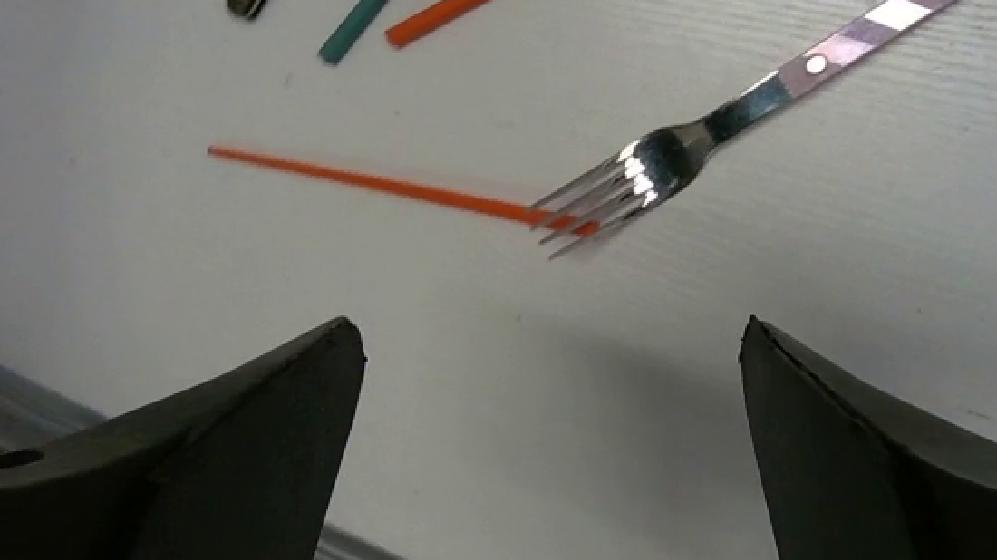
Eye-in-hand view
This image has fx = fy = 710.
> Along the approach vector, what's the offset from the TCP to the fork seen at x=725, y=120?
(A) 39cm (B) 11cm (C) 73cm (D) 21cm
(B)
> Looking at this frame, how far are the fingertips from the orange chopstick seen at x=381, y=182?
(A) 9cm (B) 17cm
(B)
> quick check: the fork seen at x=725, y=120 left or right of the tool tip
(A) left (B) right
(B)
